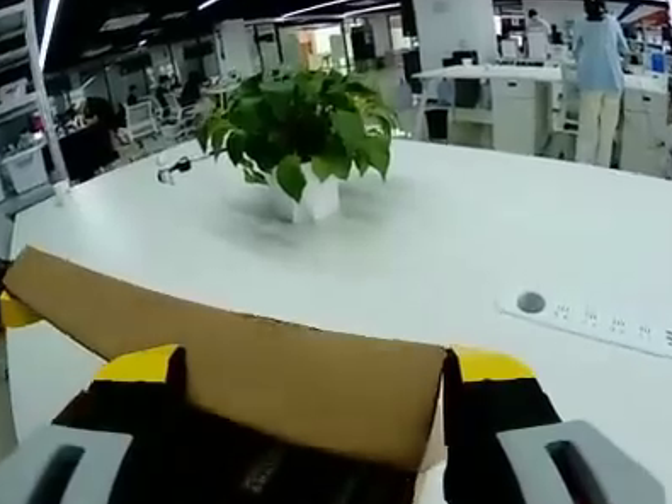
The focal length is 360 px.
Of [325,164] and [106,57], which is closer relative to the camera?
[325,164]

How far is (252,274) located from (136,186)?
806 millimetres

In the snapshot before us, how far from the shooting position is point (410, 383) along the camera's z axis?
0.333ft

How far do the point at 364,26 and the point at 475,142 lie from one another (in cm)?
303.7

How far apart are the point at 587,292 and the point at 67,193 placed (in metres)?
1.561

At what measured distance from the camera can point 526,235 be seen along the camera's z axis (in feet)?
1.791

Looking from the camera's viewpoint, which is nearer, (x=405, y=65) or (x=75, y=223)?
(x=75, y=223)

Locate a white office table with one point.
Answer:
[652, 252]

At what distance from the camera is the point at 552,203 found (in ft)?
2.024

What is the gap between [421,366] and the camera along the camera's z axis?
105 mm

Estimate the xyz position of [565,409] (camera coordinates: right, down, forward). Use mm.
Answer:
(227, 166, 280)

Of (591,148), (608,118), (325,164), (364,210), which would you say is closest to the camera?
(325,164)

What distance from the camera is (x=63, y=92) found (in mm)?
4178

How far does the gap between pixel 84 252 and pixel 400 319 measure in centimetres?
73.1

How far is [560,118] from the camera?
7.363 feet

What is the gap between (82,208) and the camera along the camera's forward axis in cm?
99.5

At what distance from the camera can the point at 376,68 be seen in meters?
4.983

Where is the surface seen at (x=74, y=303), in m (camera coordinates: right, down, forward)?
(-0.135, 0.033, 0.151)
